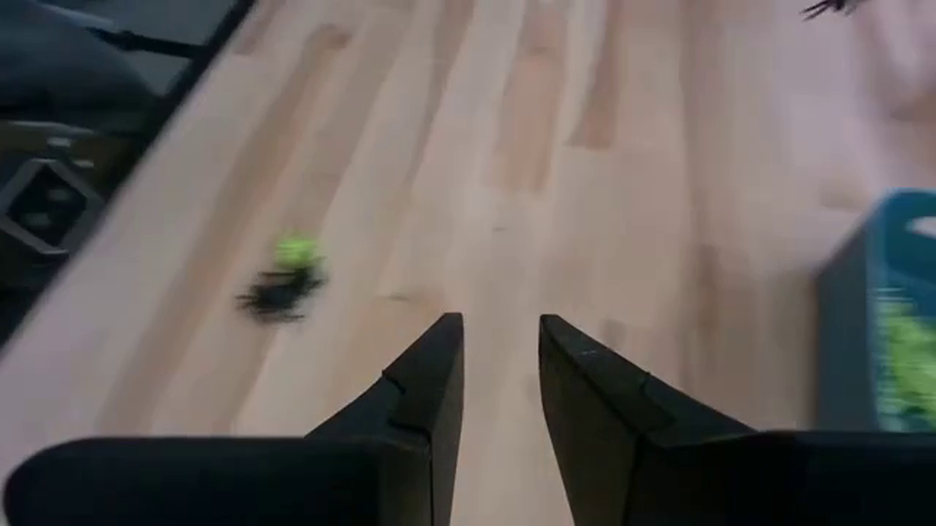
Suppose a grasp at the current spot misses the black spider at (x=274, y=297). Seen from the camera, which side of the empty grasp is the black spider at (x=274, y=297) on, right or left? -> left
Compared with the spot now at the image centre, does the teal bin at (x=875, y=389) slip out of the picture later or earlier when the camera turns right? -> later
